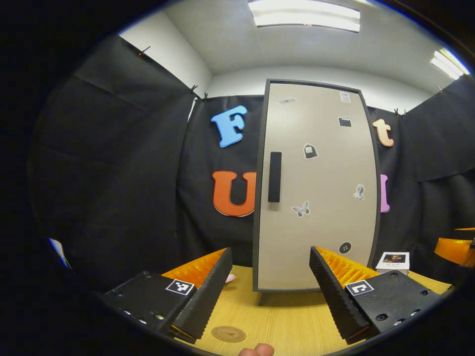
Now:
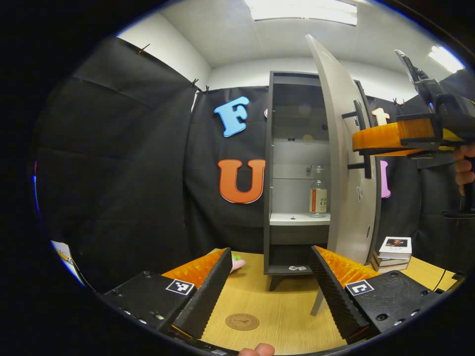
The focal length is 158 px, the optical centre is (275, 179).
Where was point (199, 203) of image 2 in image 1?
[192, 213]
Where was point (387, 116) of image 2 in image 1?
[388, 127]
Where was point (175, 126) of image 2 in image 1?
[171, 133]
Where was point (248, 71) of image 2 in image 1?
[249, 79]
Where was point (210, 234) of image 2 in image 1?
[202, 246]
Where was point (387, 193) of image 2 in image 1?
[386, 208]
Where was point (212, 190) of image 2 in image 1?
[205, 201]
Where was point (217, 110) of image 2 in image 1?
[214, 118]
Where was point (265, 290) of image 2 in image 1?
[254, 304]
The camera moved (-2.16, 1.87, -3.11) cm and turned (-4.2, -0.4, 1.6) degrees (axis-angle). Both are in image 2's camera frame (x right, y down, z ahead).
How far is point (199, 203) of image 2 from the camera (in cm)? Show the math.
In image 1: (192, 213)
Lens distortion: too large to triangulate
Depth by eye ≈ 91.4 cm
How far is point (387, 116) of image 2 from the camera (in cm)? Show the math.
In image 1: (388, 127)
Lens distortion: too large to triangulate
Depth by eye ≈ 96.1 cm
